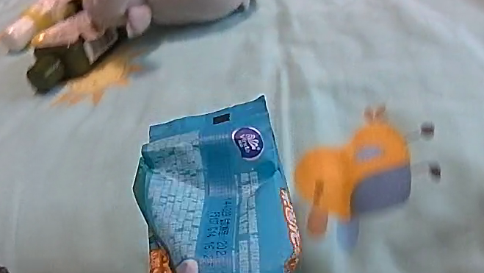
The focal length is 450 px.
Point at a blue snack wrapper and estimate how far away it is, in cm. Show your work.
Location: (209, 184)
Edges: (150, 265), (294, 266)
Size in the image = sqrt((294 - 150)^2 + (266 - 265)^2) = 144 px
Real size ≈ 3.9 cm
Distance from the camera = focal length * real size / size in the image = 450 * 3.9 / 144 = 12.2 cm
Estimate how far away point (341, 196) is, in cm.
16.3
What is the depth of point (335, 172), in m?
0.17
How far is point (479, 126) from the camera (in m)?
0.17
